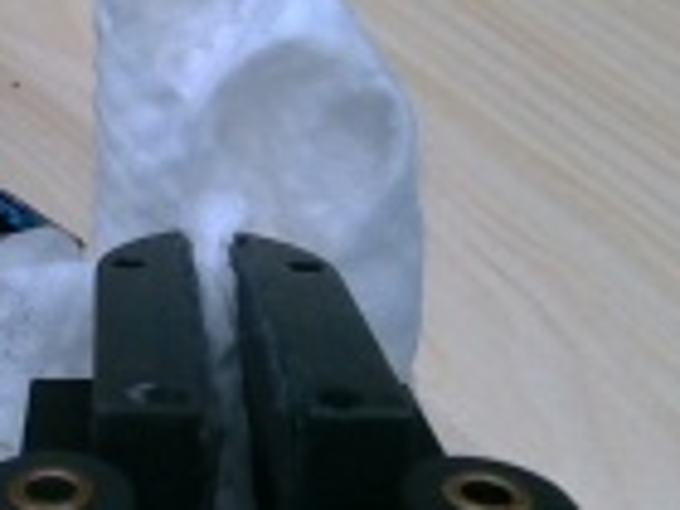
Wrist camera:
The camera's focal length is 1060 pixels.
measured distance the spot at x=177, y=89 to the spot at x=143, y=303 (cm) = 5.5
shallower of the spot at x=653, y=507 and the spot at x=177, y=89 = spot at x=177, y=89
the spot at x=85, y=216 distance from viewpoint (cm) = 20.2
